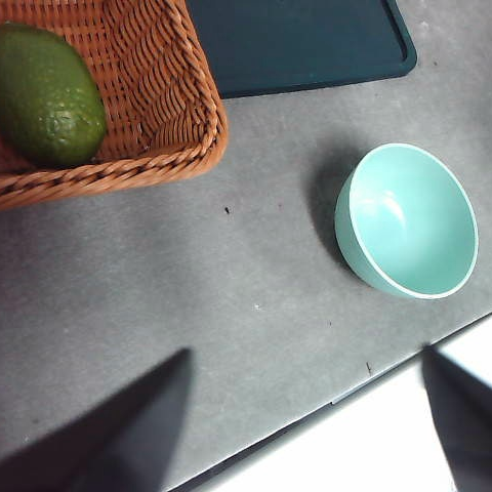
Question: How far the fingers are from the avocado seen at <39, 91>?
Options: 288 mm | 204 mm
Answer: 204 mm

Question: if the hand moves 220 mm straight ahead, does it still fall short of the bowl seen at <406, 228>
Options: Yes | No
Answer: Yes

Question: Gripper-to-wicker basket seen at <139, 48> alignment offset, please.
Options: 109 mm to the right; 85 mm up | 109 mm to the left; 85 mm down | 109 mm to the left; 85 mm up | 109 mm to the right; 85 mm down
Answer: 109 mm to the left; 85 mm up

Question: Where does the bowl seen at <406, 228> sit, left or right, with respect to the gripper?
Options: right | left
Answer: right

Question: How much reach is still needed along the approach axis to get level with the wicker basket seen at <139, 48>?
Options: 92 mm | 221 mm | 143 mm
Answer: 221 mm

